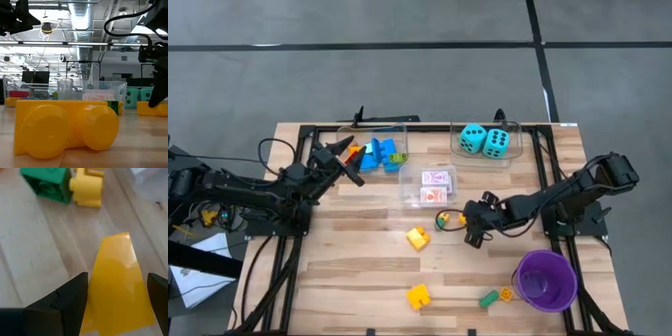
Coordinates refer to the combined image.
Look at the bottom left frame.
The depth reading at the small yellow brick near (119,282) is 102 mm.
